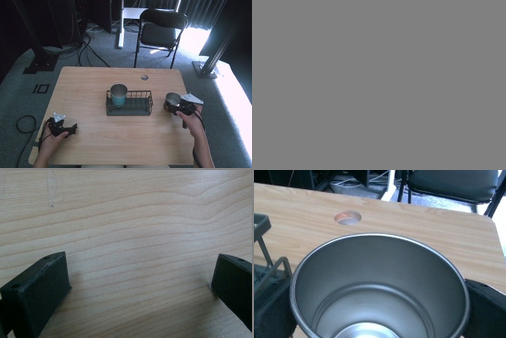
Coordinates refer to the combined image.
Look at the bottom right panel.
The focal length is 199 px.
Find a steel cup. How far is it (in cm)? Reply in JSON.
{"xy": [380, 307], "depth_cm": 13.5}
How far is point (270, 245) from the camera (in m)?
0.304
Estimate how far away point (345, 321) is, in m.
0.137
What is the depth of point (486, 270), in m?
0.259
